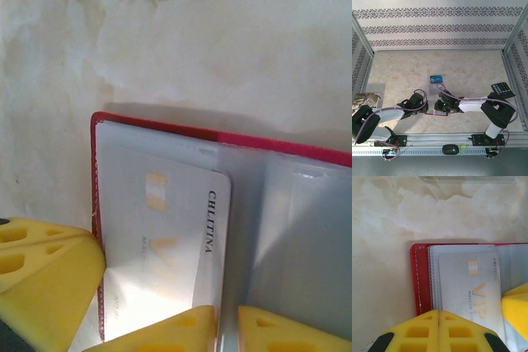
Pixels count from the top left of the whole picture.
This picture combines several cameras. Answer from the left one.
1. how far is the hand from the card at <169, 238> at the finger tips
3.3 centimetres.
